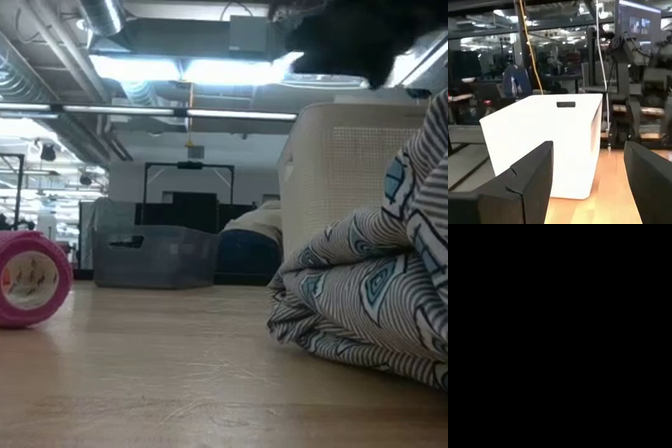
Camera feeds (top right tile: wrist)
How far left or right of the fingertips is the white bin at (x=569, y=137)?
left 0.8 cm

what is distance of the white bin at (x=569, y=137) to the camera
49.3 cm

